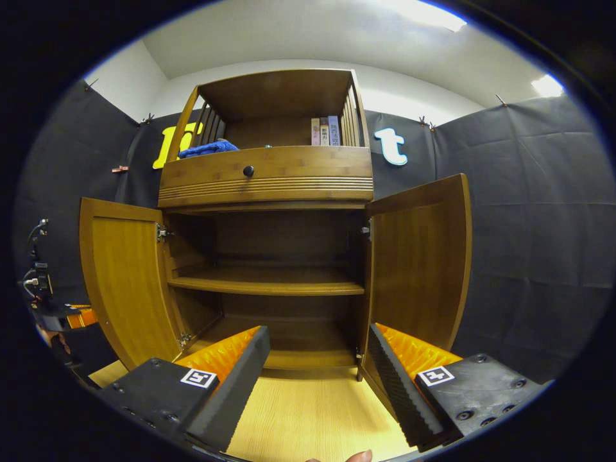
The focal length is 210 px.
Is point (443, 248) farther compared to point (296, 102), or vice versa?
point (296, 102)

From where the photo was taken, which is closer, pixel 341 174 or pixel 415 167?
pixel 341 174

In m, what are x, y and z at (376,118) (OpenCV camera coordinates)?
(0.404, -0.779, 1.019)

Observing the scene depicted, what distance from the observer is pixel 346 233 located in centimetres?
84.8

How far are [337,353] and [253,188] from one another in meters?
0.633

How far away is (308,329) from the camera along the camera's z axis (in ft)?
2.508

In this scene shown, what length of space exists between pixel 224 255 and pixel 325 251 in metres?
0.439

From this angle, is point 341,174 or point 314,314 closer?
point 341,174

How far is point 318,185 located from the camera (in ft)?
1.450

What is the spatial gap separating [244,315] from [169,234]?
1.838 ft

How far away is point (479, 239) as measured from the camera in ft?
2.465

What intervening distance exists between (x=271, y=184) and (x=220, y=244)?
20.59 inches

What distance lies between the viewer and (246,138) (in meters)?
0.809

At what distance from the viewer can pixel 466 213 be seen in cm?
17.1

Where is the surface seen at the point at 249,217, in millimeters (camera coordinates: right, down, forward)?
(-249, -67, 840)

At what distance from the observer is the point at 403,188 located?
3.328 feet

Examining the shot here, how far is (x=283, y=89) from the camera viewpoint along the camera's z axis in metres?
0.597

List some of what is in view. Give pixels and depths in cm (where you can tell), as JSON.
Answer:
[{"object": "blue cloth", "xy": [206, 149], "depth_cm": 48.6}, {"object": "shoe cabinet", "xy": [267, 192], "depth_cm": 44.2}, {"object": "light wooden counter", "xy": [315, 410]}]
